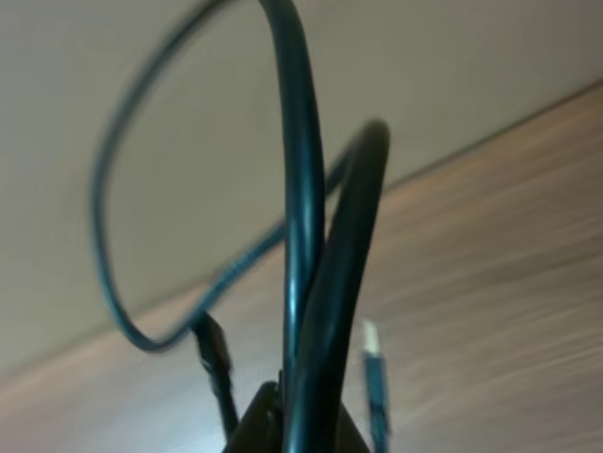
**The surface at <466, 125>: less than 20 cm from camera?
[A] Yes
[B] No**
B

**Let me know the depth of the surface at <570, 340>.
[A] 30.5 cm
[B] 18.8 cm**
A

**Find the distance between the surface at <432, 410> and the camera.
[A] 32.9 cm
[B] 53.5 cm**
A

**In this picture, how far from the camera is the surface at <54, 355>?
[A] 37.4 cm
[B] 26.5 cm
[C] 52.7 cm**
C

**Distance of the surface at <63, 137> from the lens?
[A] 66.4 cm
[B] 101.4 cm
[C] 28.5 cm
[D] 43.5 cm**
C

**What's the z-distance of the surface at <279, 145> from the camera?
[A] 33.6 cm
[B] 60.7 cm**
A

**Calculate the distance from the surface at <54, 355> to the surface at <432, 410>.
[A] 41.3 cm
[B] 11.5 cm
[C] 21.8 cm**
A

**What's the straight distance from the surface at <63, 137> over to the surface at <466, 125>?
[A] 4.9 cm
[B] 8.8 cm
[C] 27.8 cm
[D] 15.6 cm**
C

